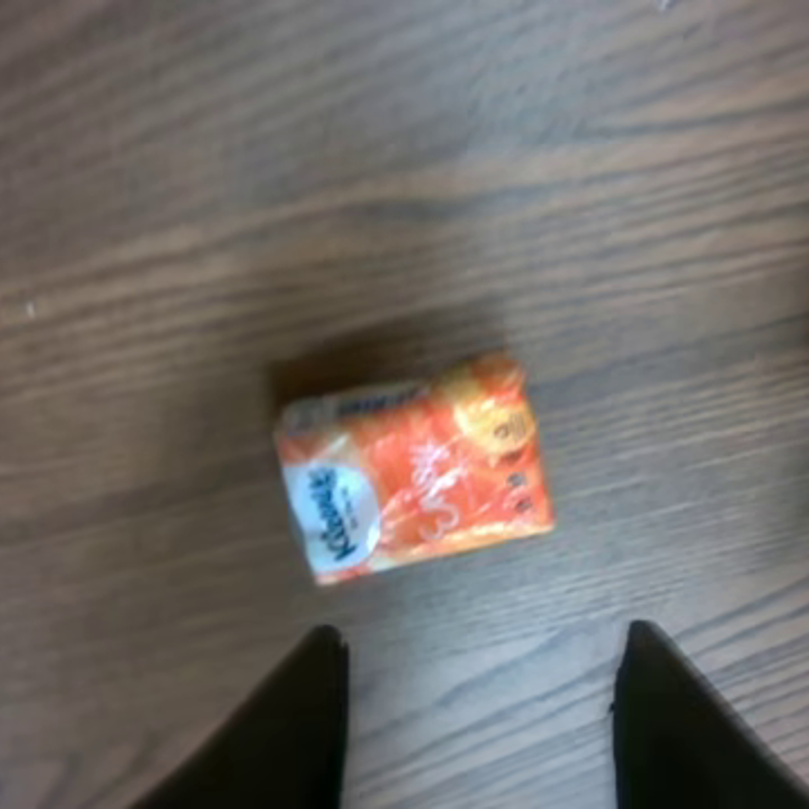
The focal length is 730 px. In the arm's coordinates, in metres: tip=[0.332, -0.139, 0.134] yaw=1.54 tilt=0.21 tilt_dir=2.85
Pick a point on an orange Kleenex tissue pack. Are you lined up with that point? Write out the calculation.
Orange Kleenex tissue pack: at (410, 457)
Where the gripper would land: (444, 428)
Error right in the picture ≈ -0.010 m
Error up in the picture ≈ -0.008 m
Picture right, in the arm's axes = (cos(yaw), sin(yaw)) = (cos(1.54), sin(1.54)) = (0.031, 1.000)
Picture up, in the arm's axes = (-sin(yaw), cos(yaw)) = (-1.000, 0.031)
Move = error right × picture right + error up × picture up = -0.010 × (0.031, 1.000) + (-0.008) × (-1.000, 0.031) = (0.008, -0.010) m
New position = tip + move = (0.332, -0.139) + (0.008, -0.010) = (0.340, -0.149) m
Length of the move = √(0.008² + (-0.010)²) = 0.013 m
Lined up (within 0.02 m)? 0.013 < 0.02, so yes
